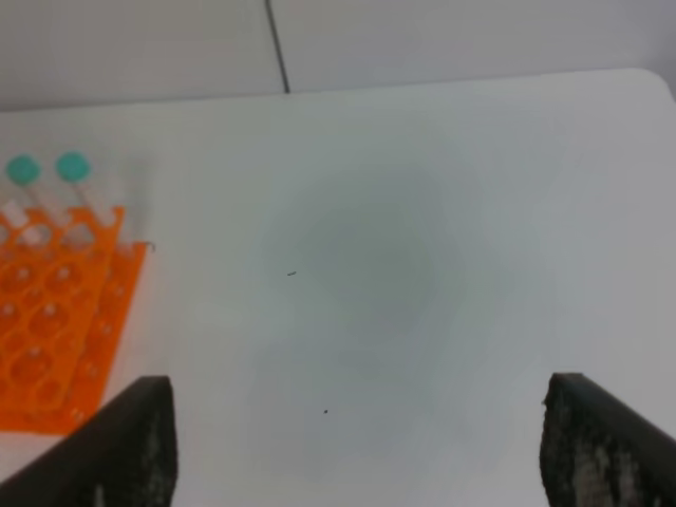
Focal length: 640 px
From the rack at (x=52, y=327) to the spot at pixel (x=27, y=125) it is 288 mm.
The spot at pixel (x=12, y=55) sits 615 mm from the camera.
The Euclidean distance from the spot at pixel (x=514, y=346) to the spot at pixel (x=5, y=60) measures 534 mm.
The spot at pixel (x=645, y=346) is at a depth of 446 mm.
Depth comparison of the spot at pixel (x=643, y=23) and the rack at (x=52, y=327): the farther is the spot at pixel (x=643, y=23).
Of the pair the spot at pixel (x=5, y=60) and the spot at pixel (x=283, y=358), the one farther out is the spot at pixel (x=5, y=60).
From the lens, the spot at pixel (x=27, y=125) is about 636 mm away.
